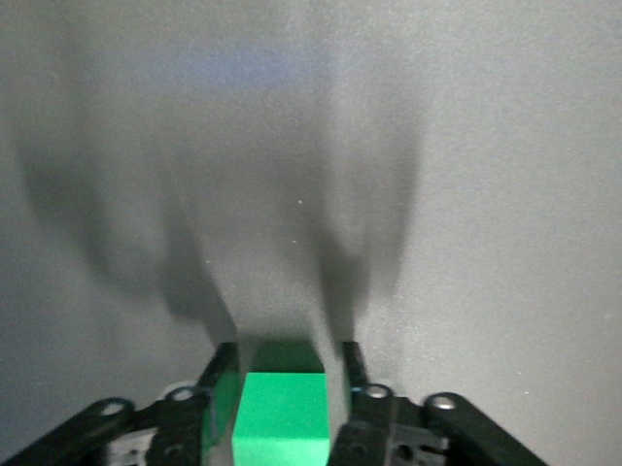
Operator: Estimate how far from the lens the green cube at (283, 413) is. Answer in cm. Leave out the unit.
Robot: 13.0
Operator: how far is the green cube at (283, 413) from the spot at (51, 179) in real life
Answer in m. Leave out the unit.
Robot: 0.119
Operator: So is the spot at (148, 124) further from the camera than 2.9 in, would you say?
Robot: yes
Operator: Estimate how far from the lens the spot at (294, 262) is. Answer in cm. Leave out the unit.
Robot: 14.9
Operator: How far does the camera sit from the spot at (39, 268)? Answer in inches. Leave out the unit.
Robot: 5.8
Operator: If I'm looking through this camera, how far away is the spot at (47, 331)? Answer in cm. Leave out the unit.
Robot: 15.9
